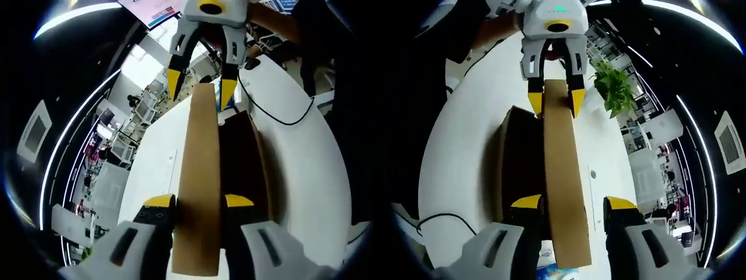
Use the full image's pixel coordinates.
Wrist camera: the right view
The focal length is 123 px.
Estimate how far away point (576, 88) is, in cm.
17.7
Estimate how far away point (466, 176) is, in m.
0.198
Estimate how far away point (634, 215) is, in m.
0.063
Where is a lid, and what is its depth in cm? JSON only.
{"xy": [562, 175], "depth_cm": 13.4}
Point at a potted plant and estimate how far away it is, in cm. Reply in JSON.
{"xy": [615, 87], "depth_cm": 59.1}
